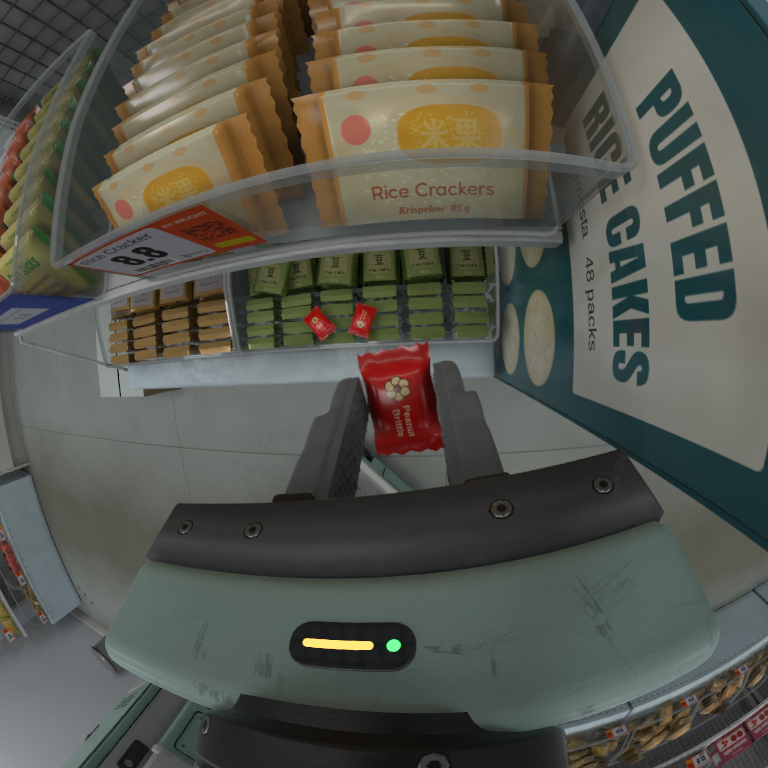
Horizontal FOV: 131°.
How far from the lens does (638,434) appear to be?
154 millimetres

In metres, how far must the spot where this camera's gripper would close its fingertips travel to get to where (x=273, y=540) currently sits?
0.102

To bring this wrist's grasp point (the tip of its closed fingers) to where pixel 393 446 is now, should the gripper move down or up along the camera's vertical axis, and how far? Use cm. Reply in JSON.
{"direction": "down", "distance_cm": 2.7}

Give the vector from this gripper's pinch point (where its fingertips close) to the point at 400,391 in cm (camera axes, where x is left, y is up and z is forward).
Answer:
(0.0, -0.1, -0.9)

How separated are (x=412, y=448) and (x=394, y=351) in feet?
0.149

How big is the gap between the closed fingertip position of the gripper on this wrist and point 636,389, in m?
0.141

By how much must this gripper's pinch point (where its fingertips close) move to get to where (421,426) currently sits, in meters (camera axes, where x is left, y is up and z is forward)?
(-0.009, -0.016, -0.008)

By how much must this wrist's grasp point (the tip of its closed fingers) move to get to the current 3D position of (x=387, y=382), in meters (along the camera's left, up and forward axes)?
(0.006, 0.003, -0.007)

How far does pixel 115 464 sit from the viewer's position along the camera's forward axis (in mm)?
1219

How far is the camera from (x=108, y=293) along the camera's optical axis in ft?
0.968

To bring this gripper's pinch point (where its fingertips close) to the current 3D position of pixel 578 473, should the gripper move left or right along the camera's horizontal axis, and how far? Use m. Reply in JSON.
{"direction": "right", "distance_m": 0.031}

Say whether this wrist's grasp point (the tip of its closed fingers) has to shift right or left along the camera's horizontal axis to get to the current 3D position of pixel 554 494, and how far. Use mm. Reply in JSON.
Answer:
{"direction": "right", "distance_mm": 24}

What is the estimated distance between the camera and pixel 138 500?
1.222 m

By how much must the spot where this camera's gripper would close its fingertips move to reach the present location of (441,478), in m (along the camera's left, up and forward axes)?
(-0.173, -0.293, 0.857)

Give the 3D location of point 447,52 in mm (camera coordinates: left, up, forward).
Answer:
(-43, 223, 143)

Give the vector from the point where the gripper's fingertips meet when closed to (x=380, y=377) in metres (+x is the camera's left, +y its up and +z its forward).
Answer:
(0.009, 0.005, -0.006)

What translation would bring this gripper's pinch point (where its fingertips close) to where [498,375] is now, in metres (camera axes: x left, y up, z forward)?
(-0.198, 0.017, 0.423)

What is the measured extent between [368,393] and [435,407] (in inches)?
1.20

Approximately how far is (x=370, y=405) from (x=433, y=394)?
28 mm

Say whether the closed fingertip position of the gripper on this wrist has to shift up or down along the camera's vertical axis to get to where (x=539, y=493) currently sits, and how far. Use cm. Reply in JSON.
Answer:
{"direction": "down", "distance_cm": 1.8}
